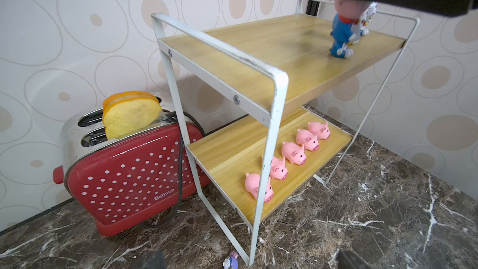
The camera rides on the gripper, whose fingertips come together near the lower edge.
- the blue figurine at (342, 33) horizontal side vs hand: right
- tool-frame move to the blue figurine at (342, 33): right by 8cm, up by 11cm, forward by 13cm
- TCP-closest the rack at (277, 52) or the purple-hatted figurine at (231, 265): the rack
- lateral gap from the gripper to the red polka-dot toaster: left by 23cm
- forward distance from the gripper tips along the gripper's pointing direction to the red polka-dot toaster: 21cm
